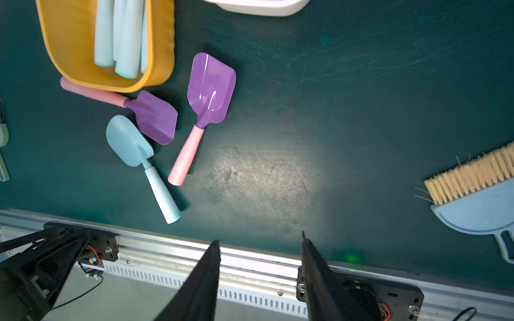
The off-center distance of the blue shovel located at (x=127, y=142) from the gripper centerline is 9.3 inches to the left.
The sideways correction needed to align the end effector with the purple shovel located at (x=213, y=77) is 2.6 inches to the left.
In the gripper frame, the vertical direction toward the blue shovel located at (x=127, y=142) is down.
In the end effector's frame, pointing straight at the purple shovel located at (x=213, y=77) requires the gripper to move up.
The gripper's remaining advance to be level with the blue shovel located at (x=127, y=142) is 9.2 inches.
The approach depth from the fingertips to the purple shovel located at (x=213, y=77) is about 8.5 inches.
